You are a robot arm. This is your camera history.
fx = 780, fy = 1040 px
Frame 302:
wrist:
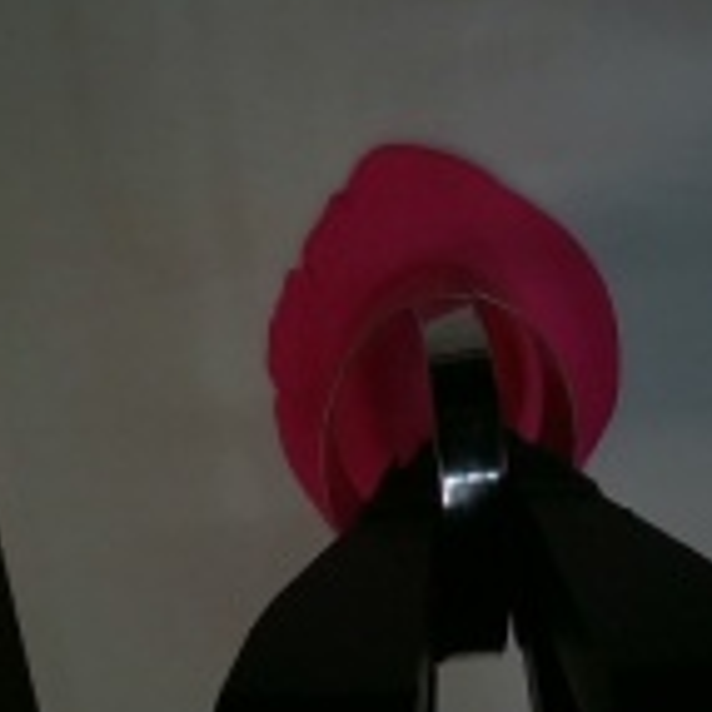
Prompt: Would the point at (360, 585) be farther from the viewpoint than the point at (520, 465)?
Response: no

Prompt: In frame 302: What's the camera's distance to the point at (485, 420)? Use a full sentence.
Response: From the lens, the point at (485, 420) is about 12.0 centimeters away.

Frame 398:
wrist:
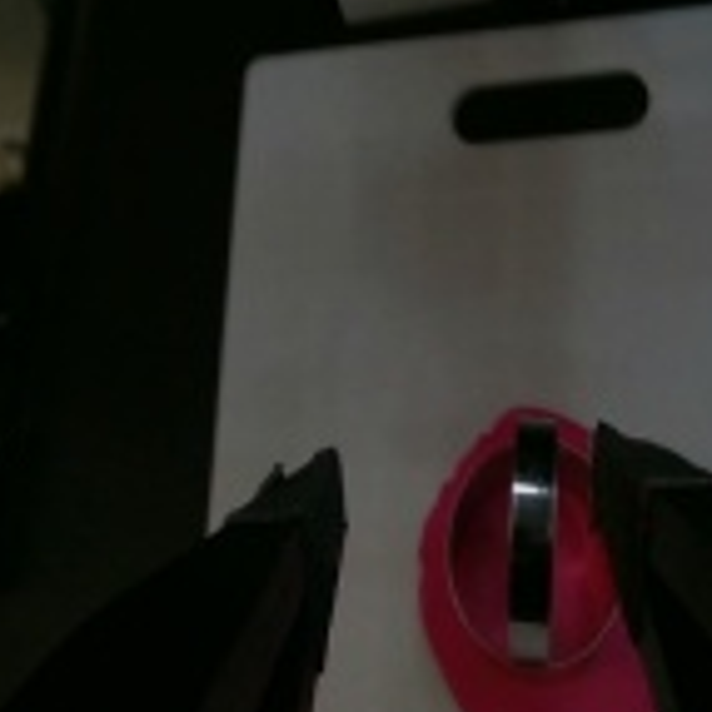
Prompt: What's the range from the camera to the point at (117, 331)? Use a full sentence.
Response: The camera depth at the point at (117, 331) is 37.7 centimeters.

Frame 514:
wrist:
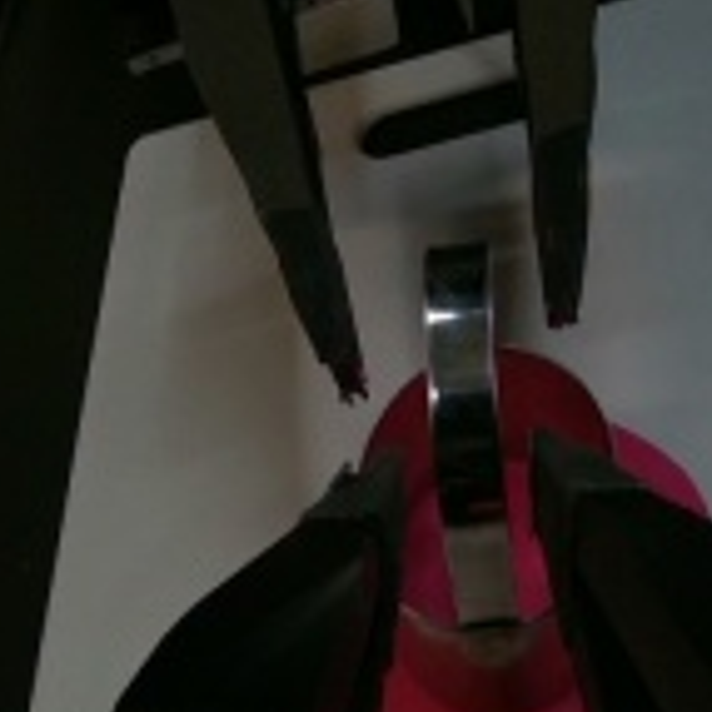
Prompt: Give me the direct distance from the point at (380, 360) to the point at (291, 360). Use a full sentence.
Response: A string stretched from the point at (380, 360) to the point at (291, 360) would measure 3.0 centimeters.

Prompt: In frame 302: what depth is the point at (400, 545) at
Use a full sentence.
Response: From where the picture was taken, the point at (400, 545) is about 10.1 centimeters away.

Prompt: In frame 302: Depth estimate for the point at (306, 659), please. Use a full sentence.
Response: Looking through the camera, the point at (306, 659) is about 8.0 centimeters away.

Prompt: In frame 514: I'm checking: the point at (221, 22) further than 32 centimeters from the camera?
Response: no

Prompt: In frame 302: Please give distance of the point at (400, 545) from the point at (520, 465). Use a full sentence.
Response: The estimated distance from the point at (520, 465) to the point at (400, 545) is 3.0 centimeters.

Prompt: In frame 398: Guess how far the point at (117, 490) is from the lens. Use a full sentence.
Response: The estimated depth of the point at (117, 490) from the camera is 34.8 centimeters.

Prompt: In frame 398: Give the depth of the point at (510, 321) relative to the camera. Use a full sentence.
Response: The estimated depth of the point at (510, 321) from the camera is 32.2 centimeters.

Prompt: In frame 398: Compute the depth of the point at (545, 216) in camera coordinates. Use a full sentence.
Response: Relative to the camera, the point at (545, 216) sits at a depth of 33.6 centimeters.

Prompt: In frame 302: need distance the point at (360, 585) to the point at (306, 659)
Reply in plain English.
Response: Straight-line distance, the point at (360, 585) to the point at (306, 659): 1.4 centimeters.

